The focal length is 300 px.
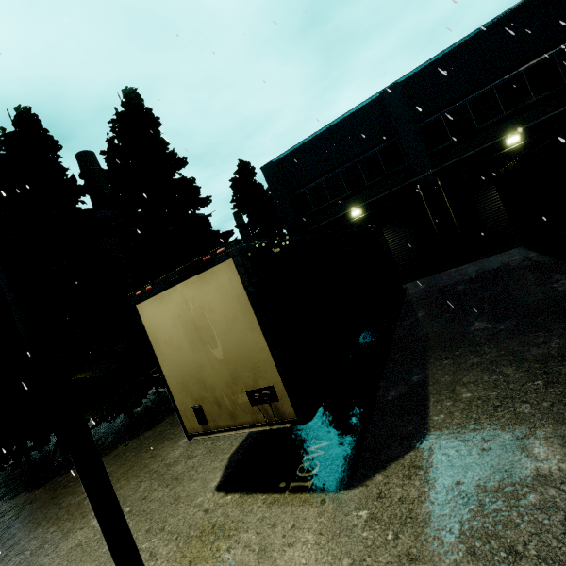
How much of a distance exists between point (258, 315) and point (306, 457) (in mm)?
2848

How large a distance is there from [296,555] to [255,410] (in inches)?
62.8

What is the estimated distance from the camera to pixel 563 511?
2.79 m

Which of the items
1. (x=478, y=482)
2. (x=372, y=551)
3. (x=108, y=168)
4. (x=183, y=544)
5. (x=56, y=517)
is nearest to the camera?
(x=372, y=551)

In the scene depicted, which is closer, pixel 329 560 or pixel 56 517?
pixel 329 560

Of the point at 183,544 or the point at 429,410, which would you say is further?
the point at 429,410

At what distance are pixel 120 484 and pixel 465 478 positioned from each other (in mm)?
7092

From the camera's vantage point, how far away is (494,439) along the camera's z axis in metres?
3.91

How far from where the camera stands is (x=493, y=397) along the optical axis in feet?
15.4

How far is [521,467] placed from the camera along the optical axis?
3.38 m

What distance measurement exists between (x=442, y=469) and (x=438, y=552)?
106 cm

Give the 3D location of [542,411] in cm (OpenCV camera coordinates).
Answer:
(342, 169, 403)

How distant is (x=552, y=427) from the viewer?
12.2 feet

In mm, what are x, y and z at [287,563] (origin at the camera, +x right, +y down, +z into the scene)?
(41, 3085, 3384)

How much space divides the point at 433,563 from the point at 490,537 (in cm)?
58

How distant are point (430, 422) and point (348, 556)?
7.62 ft

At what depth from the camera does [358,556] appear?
10.3 ft

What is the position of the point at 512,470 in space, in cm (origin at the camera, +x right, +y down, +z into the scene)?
(253, 207, 339)

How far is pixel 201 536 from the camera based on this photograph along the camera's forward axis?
4.31 metres

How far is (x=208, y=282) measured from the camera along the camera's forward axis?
165 inches

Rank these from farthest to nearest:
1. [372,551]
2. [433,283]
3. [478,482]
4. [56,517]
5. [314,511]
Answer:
[433,283] > [56,517] > [314,511] > [478,482] > [372,551]

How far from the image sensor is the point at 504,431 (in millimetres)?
3967

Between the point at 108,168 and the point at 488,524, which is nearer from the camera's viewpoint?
the point at 488,524
